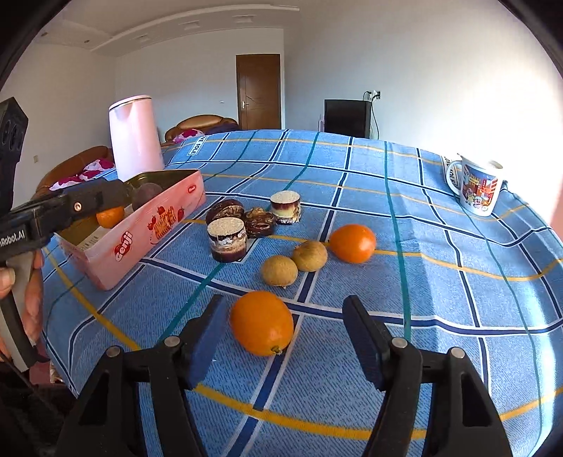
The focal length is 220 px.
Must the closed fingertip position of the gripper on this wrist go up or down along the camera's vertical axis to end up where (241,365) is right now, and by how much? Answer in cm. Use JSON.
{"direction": "down", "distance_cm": 3.7}

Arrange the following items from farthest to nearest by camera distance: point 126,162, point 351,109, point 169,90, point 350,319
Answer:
point 169,90 > point 351,109 > point 126,162 > point 350,319

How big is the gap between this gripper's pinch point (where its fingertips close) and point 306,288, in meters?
0.038

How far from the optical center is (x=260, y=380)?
104 millimetres

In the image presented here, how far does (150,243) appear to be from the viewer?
20.5 cm

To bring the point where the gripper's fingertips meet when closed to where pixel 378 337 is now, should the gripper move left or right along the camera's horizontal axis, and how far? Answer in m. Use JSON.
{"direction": "right", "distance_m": 0.036}

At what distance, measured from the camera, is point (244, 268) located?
0.183m

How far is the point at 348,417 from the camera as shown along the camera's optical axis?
0.083m

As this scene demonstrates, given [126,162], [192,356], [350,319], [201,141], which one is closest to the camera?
[192,356]

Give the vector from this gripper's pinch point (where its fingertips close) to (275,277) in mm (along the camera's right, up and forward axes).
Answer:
(-8, 11, 29)

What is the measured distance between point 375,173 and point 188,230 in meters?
0.341

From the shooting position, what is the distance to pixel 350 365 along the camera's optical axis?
10.9 centimetres

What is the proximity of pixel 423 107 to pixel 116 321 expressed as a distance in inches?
62.26

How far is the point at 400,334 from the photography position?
4.67 inches

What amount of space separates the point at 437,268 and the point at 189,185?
30.0cm

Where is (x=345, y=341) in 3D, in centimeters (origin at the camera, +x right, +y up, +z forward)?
(3.8, -6.2, 12.2)

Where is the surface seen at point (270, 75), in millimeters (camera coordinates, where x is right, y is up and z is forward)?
(-284, 3362, 3389)

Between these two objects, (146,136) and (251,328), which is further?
(146,136)

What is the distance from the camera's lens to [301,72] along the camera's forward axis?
2637 mm

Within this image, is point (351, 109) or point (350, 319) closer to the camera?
point (350, 319)

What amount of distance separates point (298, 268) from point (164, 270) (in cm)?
12.2

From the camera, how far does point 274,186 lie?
32.8cm

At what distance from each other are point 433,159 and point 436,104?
970mm

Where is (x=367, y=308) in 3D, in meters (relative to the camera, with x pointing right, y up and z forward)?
(0.059, -0.047, 0.140)

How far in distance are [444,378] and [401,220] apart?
220mm

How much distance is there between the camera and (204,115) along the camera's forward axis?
10.759 ft

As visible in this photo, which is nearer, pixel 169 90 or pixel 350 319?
pixel 350 319
